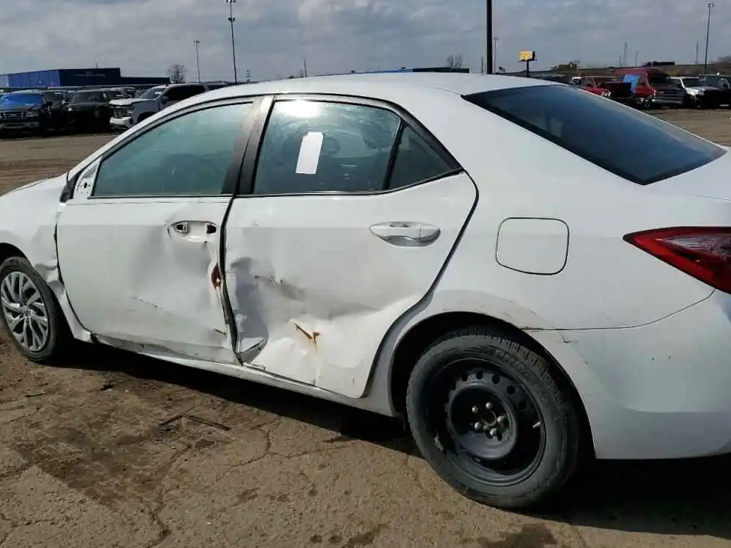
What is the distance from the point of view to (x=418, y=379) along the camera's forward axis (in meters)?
3.18

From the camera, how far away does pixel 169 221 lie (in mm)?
3917

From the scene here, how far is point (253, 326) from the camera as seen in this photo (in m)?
3.72

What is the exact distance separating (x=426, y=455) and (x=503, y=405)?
446 mm

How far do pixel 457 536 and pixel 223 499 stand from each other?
99 cm

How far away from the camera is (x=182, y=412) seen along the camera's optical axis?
4251 mm

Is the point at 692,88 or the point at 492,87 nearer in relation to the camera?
the point at 492,87

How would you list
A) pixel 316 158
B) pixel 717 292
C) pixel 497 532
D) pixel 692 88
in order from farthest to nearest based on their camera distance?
pixel 692 88 > pixel 316 158 > pixel 497 532 > pixel 717 292

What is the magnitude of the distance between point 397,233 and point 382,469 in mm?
1076

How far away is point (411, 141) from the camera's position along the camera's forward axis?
3288mm

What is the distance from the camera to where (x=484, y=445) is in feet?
10.4

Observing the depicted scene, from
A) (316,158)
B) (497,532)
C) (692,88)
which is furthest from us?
(692,88)

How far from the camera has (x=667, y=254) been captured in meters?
2.59

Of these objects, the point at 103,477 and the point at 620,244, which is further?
the point at 103,477

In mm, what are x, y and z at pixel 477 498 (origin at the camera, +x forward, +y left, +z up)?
(3167, -435, -878)

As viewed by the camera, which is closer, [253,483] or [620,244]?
[620,244]

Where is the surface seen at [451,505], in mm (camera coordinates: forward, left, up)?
(3201, -337, -912)

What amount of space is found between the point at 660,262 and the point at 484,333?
2.28 feet

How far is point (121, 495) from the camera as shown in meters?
3.45

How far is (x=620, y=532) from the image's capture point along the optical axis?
295 centimetres

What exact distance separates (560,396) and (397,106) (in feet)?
4.47

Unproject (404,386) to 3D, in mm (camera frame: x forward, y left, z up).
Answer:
(3376, -162, -464)

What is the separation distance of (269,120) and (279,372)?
1.15 metres
